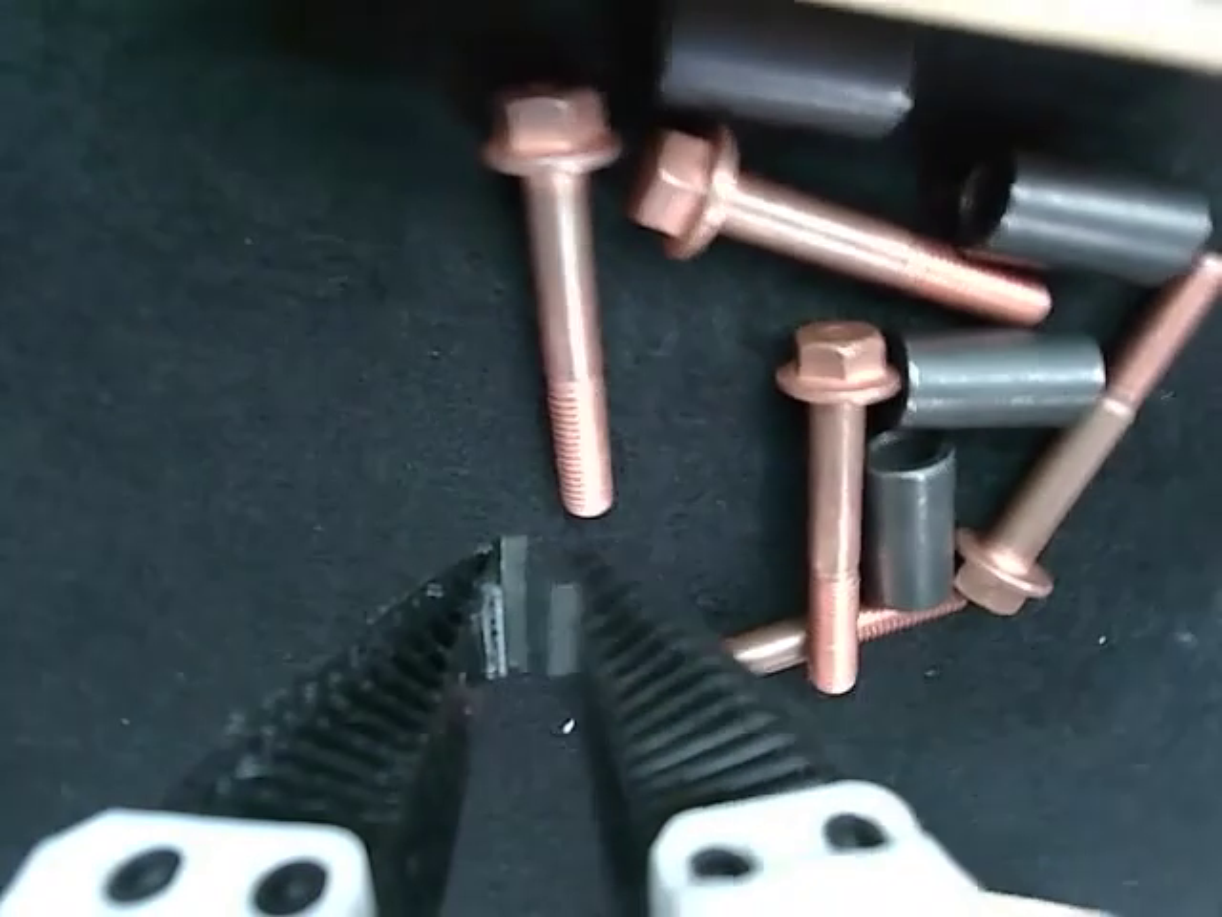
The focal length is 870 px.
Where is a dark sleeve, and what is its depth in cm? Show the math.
Location: (911, 522)
Endpoints: (863, 520), (953, 520)
Size in the image = 953 - 863 = 90 px
True size ≈ 1.5 cm
Depth = focal length * true size / size in the image = 870 * 1.5 / 90 = 14.5 cm
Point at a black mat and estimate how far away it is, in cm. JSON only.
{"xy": [231, 383], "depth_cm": 14.4}
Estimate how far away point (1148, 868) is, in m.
0.211
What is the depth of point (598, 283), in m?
0.144
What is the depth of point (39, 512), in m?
0.154
